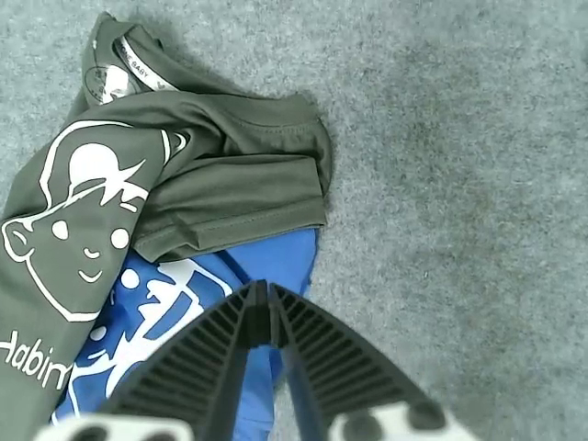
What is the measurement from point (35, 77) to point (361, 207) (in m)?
0.243

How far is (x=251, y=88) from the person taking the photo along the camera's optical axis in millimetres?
277

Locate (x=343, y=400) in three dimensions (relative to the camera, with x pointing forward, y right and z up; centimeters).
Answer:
(8.2, 1.0, -3.5)

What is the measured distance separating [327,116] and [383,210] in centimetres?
7.2

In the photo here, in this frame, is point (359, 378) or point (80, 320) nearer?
point (359, 378)

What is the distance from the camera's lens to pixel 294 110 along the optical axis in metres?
0.259

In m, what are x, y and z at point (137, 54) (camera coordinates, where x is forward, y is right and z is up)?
(0.252, -0.094, 0.101)

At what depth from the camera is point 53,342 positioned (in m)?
0.233

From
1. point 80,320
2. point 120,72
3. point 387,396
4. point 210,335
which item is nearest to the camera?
point 387,396

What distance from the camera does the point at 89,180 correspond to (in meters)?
0.258

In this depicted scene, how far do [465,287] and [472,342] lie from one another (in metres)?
0.036

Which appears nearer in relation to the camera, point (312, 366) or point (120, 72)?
point (312, 366)

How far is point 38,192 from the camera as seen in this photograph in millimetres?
267

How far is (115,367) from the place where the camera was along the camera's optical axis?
0.687 feet

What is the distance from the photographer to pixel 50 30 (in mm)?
288

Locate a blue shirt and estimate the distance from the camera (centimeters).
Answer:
(285, 263), 25.0 centimeters

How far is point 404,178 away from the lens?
10.57 inches

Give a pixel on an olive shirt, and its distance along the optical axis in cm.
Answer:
(229,175), 24.7 cm

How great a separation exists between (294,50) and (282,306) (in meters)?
0.207
